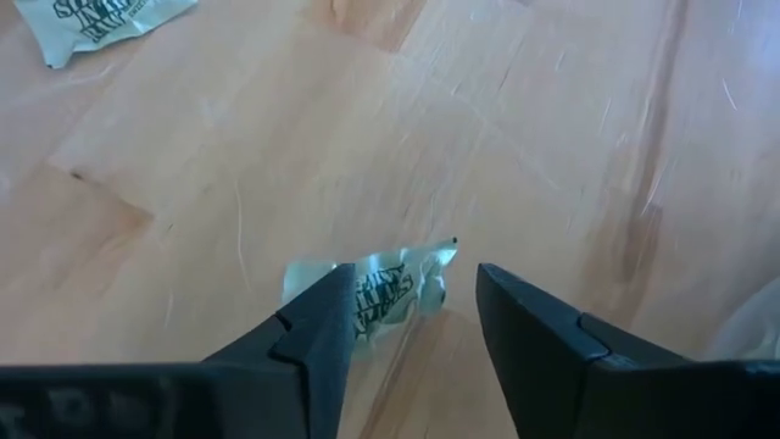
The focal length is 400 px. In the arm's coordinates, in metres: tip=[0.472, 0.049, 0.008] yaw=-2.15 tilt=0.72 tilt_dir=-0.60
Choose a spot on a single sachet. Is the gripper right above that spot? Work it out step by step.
Single sachet: pixel (390, 283)
Where the gripper would land: (421, 293)
Gap right in the image: about -0.010 m
Gap up in the image: about 0.002 m
Image right, in the arm's axes = (cos(yaw), sin(yaw)) = (cos(-2.15), sin(-2.15)) = (-0.547, -0.837)
Image up, in the arm's axes = (-sin(yaw), cos(yaw)) = (0.837, -0.547)
Move = gap right * image right + gap up * image up = -0.010 * (-0.547, -0.837) + 0.002 * (0.837, -0.547) = (0.007, 0.007) m
New position = tip + move = (0.472, 0.049) + (0.007, 0.007) = (0.479, 0.056) m
Distance to move = sqrt(0.007^2 + 0.007^2) = 0.010 m
Lined up (within 0.02 m)? 0.010 < 0.02, so yes
